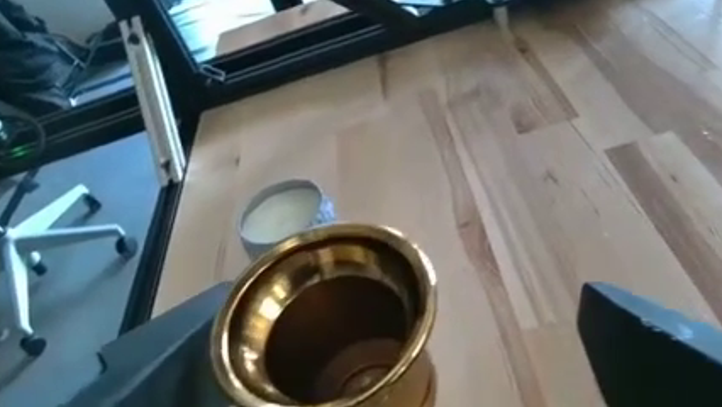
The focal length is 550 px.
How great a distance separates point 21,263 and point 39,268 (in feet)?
0.425

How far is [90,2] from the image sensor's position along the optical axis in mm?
3305

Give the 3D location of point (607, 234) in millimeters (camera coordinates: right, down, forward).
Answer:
(139, 18, 306)

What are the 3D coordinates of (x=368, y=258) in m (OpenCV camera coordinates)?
(0.001, 0.009, 0.085)

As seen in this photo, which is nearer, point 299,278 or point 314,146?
point 299,278

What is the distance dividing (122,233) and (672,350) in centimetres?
203.6

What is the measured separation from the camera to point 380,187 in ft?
1.299

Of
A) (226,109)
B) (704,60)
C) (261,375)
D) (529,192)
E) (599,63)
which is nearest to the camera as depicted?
(261,375)

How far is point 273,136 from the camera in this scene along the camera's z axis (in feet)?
1.607

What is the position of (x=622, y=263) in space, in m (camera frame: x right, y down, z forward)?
(0.140, 0.032, 0.290)

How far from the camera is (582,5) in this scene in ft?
1.599

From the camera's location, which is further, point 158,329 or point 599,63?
point 599,63

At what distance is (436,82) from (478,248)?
19.5 centimetres

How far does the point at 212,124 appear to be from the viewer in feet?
1.771

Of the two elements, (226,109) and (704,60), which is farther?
(226,109)

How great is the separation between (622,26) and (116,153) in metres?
2.305

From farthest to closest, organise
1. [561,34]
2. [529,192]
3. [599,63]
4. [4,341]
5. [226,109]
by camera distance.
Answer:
[4,341] > [226,109] > [561,34] > [599,63] > [529,192]

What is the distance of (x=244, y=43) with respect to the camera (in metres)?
0.639

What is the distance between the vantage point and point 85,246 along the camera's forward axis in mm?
1971

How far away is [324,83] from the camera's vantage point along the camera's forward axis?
20.87 inches

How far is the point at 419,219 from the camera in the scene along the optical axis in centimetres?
36.0

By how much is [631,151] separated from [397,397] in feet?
1.067

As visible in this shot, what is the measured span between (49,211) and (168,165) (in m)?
1.781
